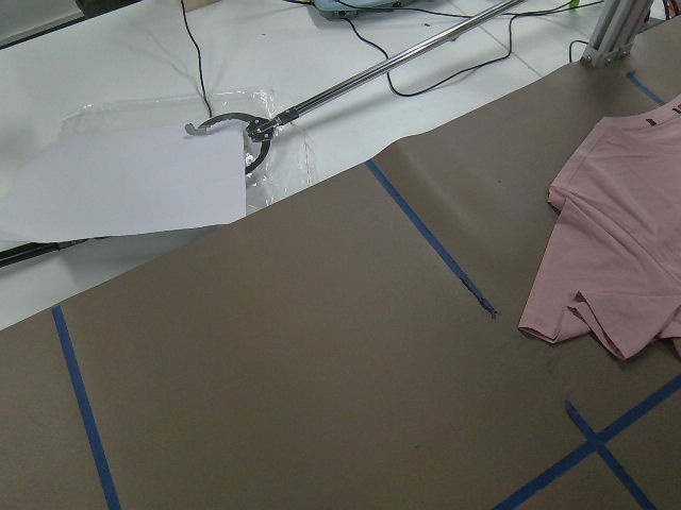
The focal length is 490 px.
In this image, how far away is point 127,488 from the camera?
0.448m

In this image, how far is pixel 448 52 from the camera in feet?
2.981

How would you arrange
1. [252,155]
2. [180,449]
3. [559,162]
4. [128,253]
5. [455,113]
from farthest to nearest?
1. [455,113]
2. [252,155]
3. [128,253]
4. [559,162]
5. [180,449]

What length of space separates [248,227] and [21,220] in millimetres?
317

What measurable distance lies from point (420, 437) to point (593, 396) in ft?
0.563

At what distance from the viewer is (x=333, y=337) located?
20.29 inches

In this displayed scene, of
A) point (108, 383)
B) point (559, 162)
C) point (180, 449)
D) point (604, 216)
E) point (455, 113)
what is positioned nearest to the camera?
point (180, 449)

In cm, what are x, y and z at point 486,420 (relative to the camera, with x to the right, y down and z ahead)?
(13.7, 15.3, 46.7)

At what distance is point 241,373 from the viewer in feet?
1.640

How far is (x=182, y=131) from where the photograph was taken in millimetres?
808

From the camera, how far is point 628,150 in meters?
0.631

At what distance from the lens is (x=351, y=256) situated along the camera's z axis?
0.565 metres

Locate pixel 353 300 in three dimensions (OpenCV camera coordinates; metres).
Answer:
(0.014, 0.046, 0.537)

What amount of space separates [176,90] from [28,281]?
40.9cm

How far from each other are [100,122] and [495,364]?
28.89 inches

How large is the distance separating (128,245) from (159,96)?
0.319 m

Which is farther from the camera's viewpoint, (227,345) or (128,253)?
(128,253)

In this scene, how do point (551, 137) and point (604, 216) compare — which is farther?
point (551, 137)

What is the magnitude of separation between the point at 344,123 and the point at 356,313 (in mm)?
410

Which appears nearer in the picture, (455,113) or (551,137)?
(551,137)

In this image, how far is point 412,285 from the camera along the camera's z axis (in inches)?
21.37

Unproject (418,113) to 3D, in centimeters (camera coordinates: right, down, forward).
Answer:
(13.0, -24.3, 83.1)

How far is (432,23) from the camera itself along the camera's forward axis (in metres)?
0.954
